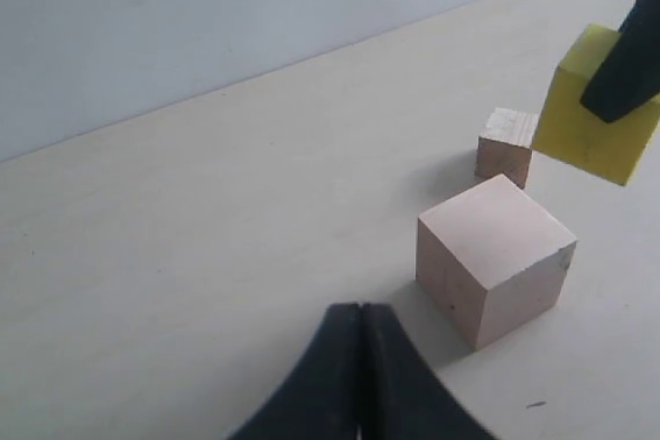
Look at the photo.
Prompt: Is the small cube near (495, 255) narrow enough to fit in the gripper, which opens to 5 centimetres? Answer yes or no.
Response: No

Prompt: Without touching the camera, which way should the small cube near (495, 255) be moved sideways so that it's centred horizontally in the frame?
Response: Left

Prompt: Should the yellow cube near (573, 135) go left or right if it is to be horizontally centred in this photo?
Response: Left

